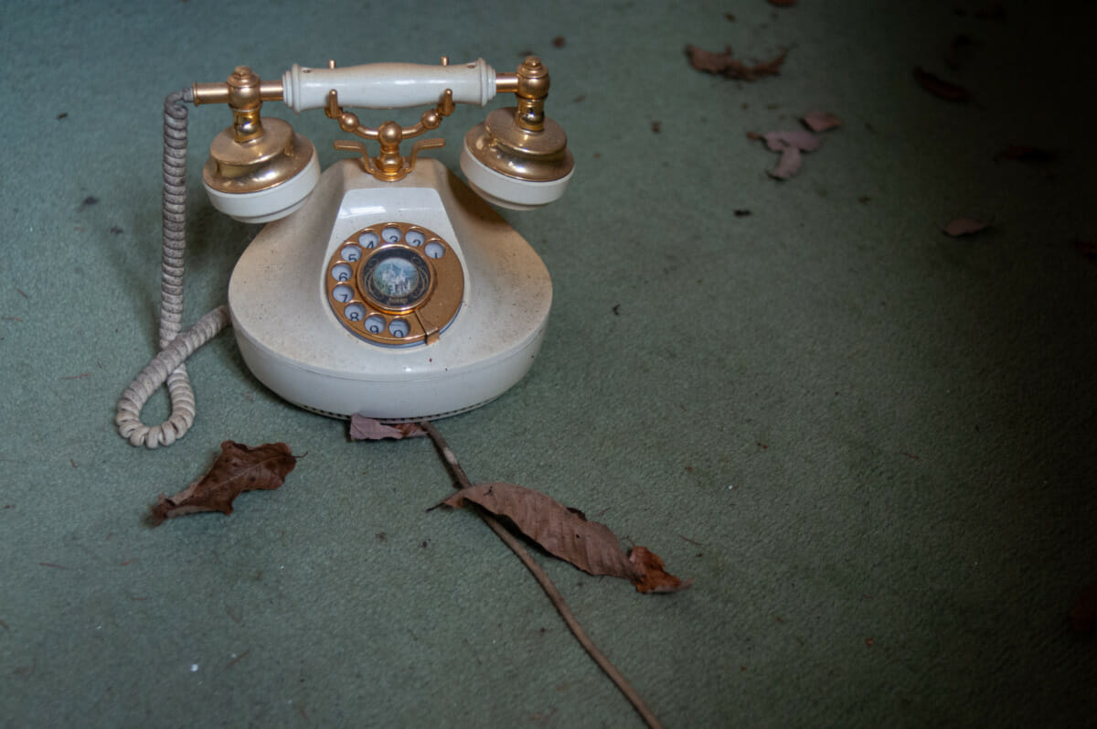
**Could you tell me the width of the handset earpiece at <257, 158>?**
7.1 centimetres

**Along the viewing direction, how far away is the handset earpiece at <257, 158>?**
80.6 centimetres

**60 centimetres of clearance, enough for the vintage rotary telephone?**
yep

